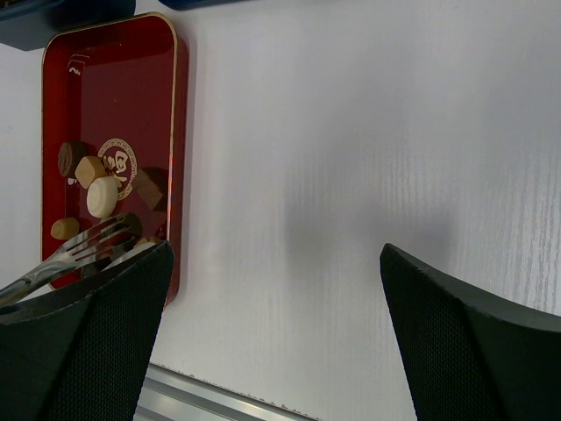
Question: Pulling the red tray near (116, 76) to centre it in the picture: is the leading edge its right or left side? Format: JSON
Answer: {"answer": "right"}

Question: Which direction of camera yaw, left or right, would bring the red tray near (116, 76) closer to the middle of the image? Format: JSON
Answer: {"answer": "left"}

